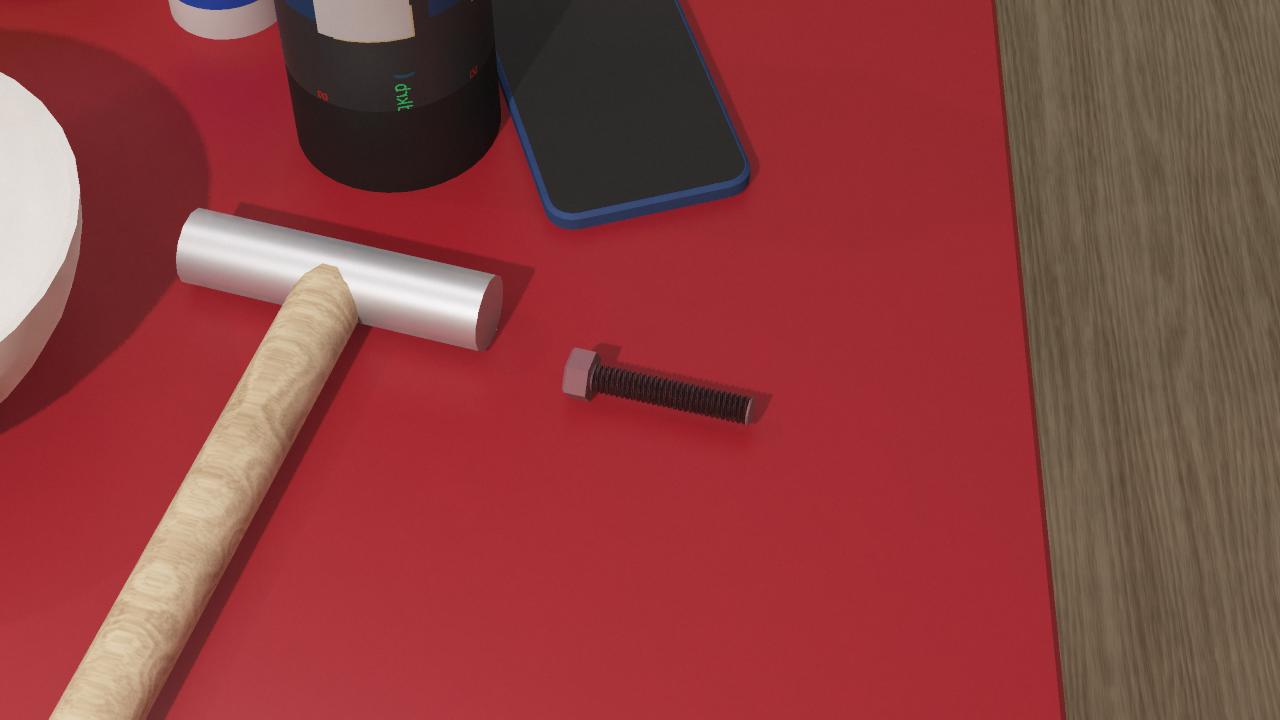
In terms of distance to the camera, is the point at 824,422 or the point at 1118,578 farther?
the point at 1118,578

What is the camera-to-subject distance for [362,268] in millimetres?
838

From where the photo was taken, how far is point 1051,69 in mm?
2298

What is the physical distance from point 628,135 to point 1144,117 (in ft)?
4.700

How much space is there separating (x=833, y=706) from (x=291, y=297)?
0.760 ft

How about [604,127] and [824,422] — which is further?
[604,127]

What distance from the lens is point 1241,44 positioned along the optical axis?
2.314m

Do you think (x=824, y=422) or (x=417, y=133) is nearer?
(x=824, y=422)

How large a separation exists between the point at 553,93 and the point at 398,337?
0.406 feet

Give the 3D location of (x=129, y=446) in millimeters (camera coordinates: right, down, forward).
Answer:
(-169, 29, 823)

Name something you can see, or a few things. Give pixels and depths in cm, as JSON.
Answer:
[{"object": "hammer", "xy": [260, 423], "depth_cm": 79.7}]

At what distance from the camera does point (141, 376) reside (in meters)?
0.843

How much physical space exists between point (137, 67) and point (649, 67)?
19.6 cm

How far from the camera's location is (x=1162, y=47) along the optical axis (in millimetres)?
2314

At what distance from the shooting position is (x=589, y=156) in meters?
0.897

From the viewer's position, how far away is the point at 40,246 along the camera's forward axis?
84.7 cm

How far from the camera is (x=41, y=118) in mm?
830

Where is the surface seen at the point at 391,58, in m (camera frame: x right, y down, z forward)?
(-0.085, -0.103, 0.850)
